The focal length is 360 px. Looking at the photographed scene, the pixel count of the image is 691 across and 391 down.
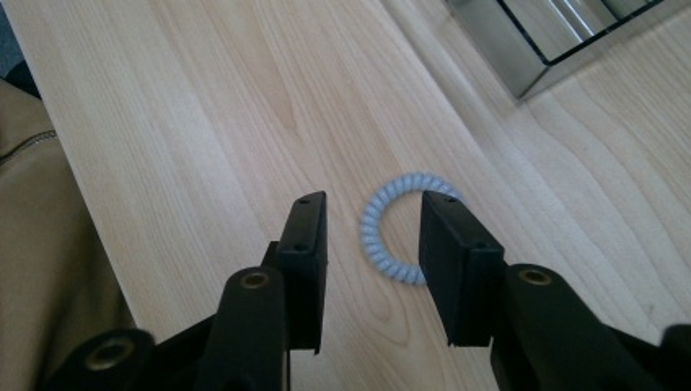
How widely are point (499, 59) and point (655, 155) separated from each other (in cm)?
8.6

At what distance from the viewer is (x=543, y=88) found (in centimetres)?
17.0

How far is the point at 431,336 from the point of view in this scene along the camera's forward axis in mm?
164

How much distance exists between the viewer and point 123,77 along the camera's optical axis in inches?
7.82

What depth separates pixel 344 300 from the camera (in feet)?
0.558

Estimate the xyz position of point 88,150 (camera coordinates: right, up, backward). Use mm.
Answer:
(-142, 25, -194)

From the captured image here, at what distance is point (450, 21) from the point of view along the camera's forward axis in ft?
0.595

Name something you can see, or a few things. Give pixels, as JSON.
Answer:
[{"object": "pale blue-grey spiral coil ring", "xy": [388, 233]}]

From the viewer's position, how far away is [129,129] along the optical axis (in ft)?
0.635

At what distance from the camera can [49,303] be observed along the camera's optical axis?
0.189m

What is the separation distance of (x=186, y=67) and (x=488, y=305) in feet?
0.634

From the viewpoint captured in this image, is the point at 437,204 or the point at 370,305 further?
the point at 370,305

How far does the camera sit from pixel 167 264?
0.181 meters

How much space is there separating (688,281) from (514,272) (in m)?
0.147

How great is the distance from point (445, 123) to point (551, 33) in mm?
70

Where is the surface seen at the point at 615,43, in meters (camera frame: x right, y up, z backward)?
(0.124, 0.070, -0.161)

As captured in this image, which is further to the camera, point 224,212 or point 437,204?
point 224,212

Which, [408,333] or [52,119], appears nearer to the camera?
[408,333]
